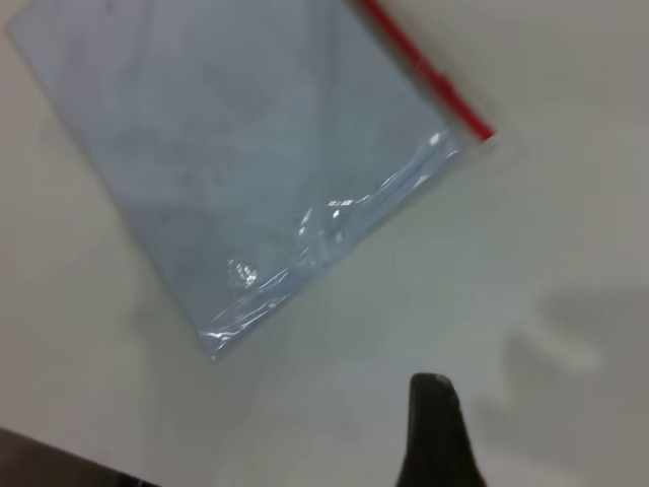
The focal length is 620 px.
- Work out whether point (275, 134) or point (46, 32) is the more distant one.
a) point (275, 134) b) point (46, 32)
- b
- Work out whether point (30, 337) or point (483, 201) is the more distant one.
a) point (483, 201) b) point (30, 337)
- b
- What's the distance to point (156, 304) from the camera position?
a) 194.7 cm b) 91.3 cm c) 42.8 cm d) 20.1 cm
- c
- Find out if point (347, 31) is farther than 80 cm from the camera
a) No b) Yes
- a
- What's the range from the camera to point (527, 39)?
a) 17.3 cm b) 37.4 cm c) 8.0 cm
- b
